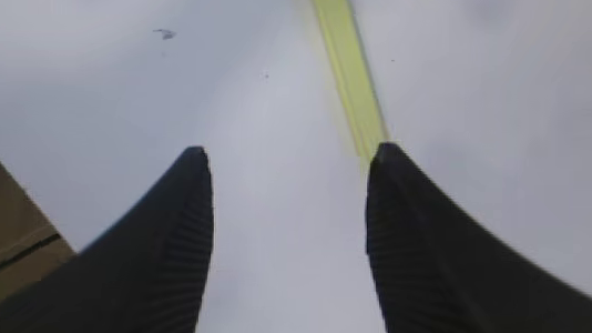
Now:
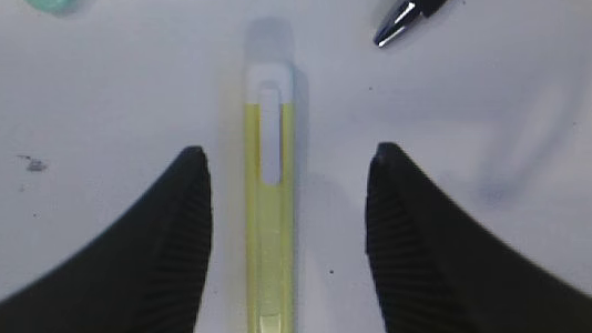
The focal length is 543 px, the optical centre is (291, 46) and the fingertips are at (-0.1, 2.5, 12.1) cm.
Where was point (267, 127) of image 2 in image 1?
out of view
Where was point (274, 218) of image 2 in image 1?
[338, 17]
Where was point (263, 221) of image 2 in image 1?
[331, 21]
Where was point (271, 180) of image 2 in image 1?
out of view
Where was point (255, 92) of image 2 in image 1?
out of view
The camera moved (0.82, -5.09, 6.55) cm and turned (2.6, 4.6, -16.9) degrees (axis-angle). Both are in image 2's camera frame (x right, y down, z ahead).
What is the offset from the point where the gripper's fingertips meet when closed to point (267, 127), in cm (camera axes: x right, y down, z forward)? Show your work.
In image 1: out of view, so can't triangulate
Depth ≈ 16.0 cm
Right of the camera = (x - centre x) × depth / focal length = (267 - 291) × 16.0 / 543 = -0.7 cm
Down from the camera = (y - centre y) × depth / focal length = (127 - 46) × 16.0 / 543 = 2.4 cm
Offset = (right, down, depth) - fingertips = (-0.7, 2.4, 16.0) - (-0.1, 2.5, 12.1) = (-0.6, -0.1, 3.9) cm
Between the fingers? no
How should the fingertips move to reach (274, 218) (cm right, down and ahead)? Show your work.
In image 1: (338, 17)
Lens distortion: small
Corrected for the turn = (338, 17) rotated by (-2.6, -4.6, 16.9) degrees = (298, 50)
Parallax in y = 50 - 218 = -168 px
Pixels from centre = 50 - 46 = 4 px
Depth = (focal length × move down - pixels from centre × move ahead) / parallax = (543 × (-5.09) - 4 × 6.55) / (-168) = (-2763.87 - 26.2) / (-168) = -2790.07 / (-168) = 16.6 cm
Right of the camera = (x - centre x) × depth / focal length = (274 - 291) × 16.6 / 543 = -0.5 cm
Down from the camera = (y - centre y) × depth / focal length = (218 - 46) × 16.6 / 543 = 5.3 cm
Offset = (right, down, depth) - fingertips = (-0.5, 5.3, 16.6) - (-0.1, 2.5, 12.1) = (-0.4, 2.8, 4.5) cm
Between the fingers? no
